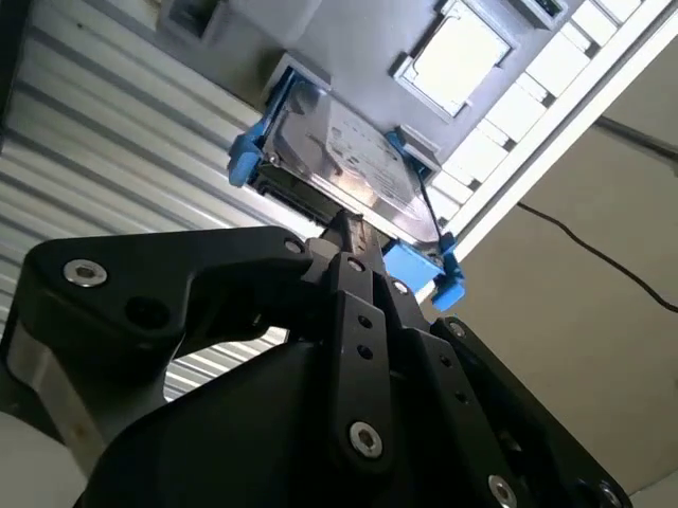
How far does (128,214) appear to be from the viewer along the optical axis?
346mm

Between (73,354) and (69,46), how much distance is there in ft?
0.98

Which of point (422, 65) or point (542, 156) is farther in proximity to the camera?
point (542, 156)

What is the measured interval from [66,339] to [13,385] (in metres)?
0.02

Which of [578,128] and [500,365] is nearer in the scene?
[500,365]

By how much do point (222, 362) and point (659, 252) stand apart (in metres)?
1.48

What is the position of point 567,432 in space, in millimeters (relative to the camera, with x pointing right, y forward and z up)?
(49, 90, -38)

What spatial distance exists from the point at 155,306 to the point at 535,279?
4.928 feet

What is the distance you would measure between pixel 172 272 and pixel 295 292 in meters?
0.03

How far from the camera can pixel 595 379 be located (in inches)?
65.26

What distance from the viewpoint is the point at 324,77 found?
277 millimetres

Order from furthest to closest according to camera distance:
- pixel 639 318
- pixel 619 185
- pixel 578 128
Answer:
pixel 639 318
pixel 619 185
pixel 578 128

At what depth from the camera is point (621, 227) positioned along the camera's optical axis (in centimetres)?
130.0

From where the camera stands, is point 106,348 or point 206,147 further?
point 206,147

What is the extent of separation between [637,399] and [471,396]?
211.7 cm

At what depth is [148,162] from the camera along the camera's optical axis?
1.058 ft

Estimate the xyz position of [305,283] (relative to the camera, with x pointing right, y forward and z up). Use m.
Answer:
(-0.009, 0.104, -0.006)

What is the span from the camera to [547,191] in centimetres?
123.7

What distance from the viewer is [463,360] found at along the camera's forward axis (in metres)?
0.10

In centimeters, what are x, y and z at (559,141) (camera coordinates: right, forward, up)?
(16.9, 31.9, 9.0)

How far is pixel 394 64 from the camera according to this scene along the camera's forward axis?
0.922 ft

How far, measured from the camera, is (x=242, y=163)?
155 millimetres

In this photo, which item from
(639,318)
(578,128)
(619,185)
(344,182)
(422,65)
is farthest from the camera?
(639,318)
